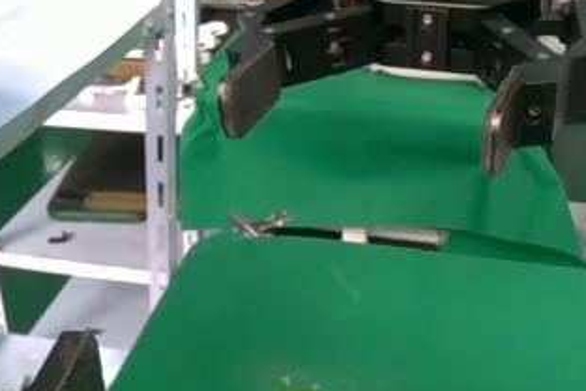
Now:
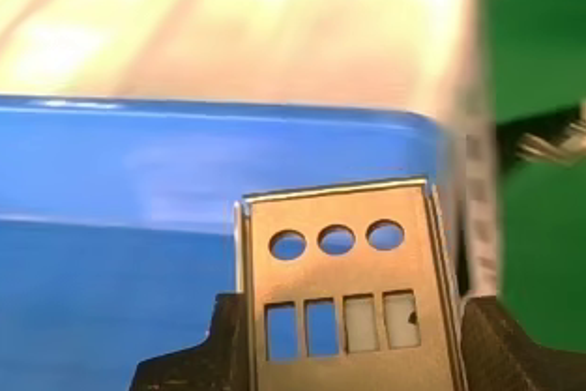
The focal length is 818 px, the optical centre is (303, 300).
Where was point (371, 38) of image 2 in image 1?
[33, 36]
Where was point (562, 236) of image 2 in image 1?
[224, 291]
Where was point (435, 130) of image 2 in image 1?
out of view
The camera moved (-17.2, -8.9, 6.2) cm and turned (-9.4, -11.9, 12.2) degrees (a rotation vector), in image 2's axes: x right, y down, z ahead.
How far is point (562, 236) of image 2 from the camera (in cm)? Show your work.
Match in image 1: (224, 291)
Lens distortion: small
With the camera's turn undone = (224, 291) rotated by (9.4, 11.9, -12.2) degrees = (379, 155)
Disparity in x = 379 - 562 = -183 px
Pixels from centre = 379 - 303 = 76 px
Depth = (focal length * move right - pixels from centre * move ahead) / disparity = (818 * (-17.2) - 76 * 6.2) / (-183) = (-14069.6 - 471.2) / (-183) = -14540.8 / (-183) = 79.5 cm
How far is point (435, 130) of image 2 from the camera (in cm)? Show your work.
Match in image 1: out of view, so can't triangulate
Depth ≈ 35.1 cm
